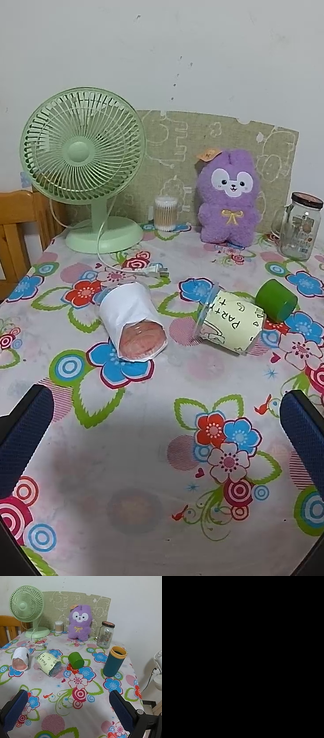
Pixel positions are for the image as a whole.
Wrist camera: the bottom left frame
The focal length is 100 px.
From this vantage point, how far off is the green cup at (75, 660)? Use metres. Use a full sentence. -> From the lens, the green cup at (75, 660) is about 0.35 m away.
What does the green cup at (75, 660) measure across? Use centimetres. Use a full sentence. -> A gripper closing on the green cup at (75, 660) needs an opening of about 5 cm.
